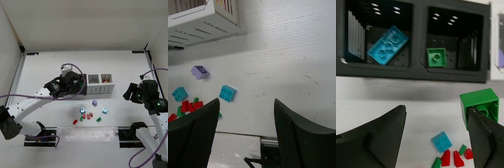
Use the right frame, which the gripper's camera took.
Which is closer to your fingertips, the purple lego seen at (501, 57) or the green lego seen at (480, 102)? The green lego
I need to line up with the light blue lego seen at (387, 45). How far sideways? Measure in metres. Left by 0.087 metres
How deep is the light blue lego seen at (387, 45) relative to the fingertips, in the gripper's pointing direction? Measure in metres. About 0.146 metres
